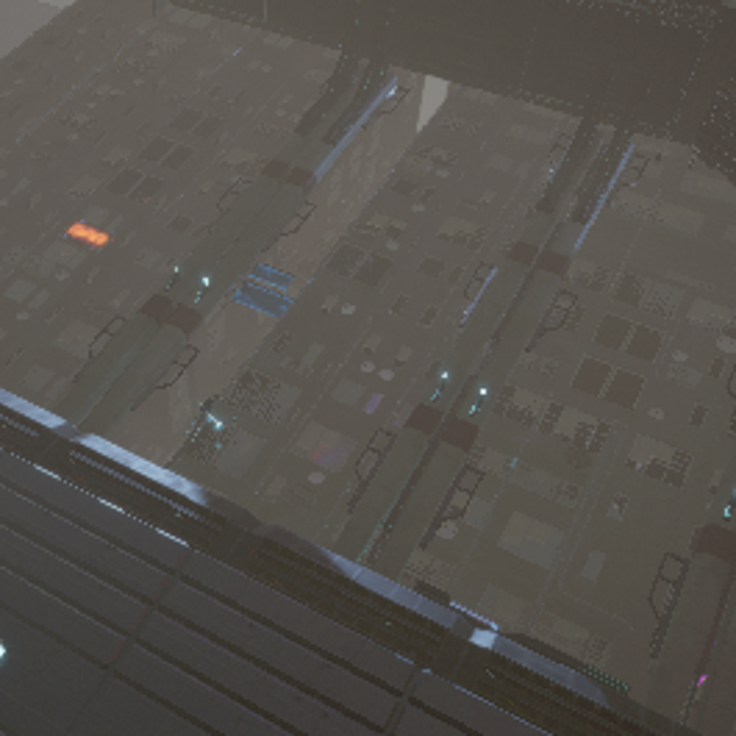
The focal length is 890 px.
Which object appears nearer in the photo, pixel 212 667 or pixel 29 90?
pixel 212 667

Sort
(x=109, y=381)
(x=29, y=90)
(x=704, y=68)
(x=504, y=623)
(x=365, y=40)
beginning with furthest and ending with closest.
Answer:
(x=29, y=90) > (x=365, y=40) > (x=704, y=68) > (x=504, y=623) > (x=109, y=381)

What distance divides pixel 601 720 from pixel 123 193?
3472cm

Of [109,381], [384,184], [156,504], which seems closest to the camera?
[156,504]

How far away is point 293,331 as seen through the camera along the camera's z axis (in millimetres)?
39251

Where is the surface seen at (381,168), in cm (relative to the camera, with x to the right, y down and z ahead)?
(45, -1447, 6823)

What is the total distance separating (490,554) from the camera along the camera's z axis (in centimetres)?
3471

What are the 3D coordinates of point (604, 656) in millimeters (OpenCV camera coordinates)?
(8271, 10582, 33514)

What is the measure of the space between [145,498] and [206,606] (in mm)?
4025

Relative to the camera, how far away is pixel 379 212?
147 feet

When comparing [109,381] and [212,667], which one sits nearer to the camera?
[212,667]

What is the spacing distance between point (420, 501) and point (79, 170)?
30.4 m

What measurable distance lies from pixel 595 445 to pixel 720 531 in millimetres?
10806

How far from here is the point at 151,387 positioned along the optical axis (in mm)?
30118

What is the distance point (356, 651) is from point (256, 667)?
2291 mm

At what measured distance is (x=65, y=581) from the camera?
2012 centimetres

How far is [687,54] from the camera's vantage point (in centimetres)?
3629

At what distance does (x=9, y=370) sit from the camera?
38010 mm

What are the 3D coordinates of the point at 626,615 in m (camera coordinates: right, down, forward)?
(9.01, 9.05, 33.66)

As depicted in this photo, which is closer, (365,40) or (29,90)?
(365,40)

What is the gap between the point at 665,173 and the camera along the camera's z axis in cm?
5066

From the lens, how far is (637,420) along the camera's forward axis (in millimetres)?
39671

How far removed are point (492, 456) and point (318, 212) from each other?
26.4m
